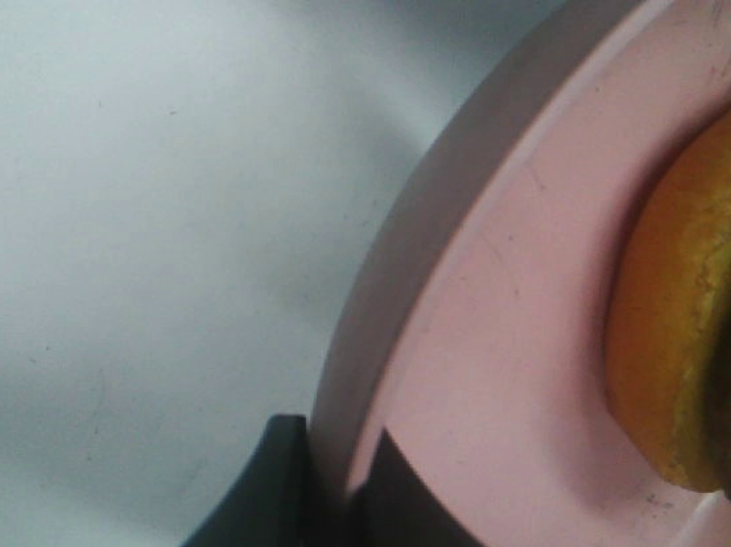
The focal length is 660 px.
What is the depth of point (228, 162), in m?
0.253
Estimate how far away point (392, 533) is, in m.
0.078
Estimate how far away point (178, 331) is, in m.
0.263
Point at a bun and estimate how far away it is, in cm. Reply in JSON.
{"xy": [677, 331], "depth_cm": 12.3}
